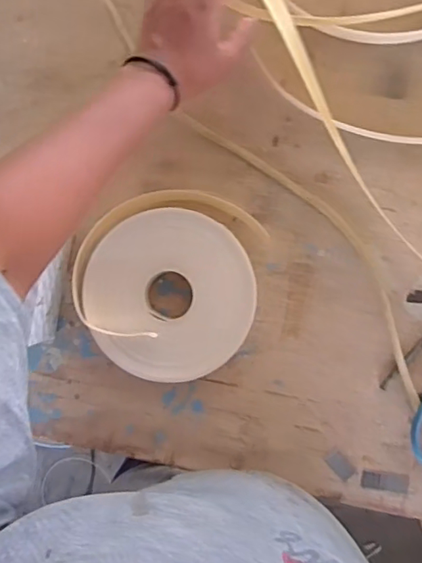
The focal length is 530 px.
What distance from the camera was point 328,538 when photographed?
1.312 feet

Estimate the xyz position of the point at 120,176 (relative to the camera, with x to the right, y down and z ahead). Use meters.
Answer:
(-0.096, -0.110, 0.562)

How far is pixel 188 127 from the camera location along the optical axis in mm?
584

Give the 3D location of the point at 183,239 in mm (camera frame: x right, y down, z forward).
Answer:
(-29, -42, 547)

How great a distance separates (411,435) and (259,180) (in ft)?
1.040

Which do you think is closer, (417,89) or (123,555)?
(123,555)

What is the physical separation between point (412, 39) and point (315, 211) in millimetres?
194

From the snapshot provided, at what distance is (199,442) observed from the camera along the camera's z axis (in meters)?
0.599

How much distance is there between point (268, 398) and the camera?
1.926ft

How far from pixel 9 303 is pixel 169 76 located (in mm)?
239

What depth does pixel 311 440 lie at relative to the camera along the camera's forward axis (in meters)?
0.586

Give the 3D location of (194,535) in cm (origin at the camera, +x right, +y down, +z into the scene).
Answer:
(-0.9, 13.2, 26.6)

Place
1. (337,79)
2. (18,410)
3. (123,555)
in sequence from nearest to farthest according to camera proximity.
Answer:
(123,555) → (18,410) → (337,79)

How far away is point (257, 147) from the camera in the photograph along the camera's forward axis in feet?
1.921

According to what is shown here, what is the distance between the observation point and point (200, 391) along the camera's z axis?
0.591m

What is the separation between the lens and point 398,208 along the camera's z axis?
22.94 inches

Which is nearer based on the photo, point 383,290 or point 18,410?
point 18,410

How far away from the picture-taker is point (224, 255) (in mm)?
545

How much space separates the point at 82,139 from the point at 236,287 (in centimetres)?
22.9

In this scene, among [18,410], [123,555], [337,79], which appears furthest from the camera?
[337,79]

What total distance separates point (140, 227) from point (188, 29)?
0.610ft

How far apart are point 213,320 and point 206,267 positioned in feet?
0.182

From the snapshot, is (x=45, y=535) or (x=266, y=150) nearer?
(x=45, y=535)
